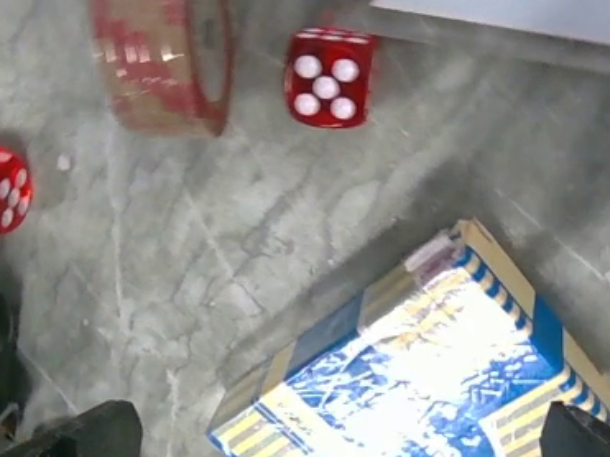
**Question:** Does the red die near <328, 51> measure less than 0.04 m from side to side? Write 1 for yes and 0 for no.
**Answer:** 1

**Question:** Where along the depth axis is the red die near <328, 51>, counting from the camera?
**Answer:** roughly 5.6 in

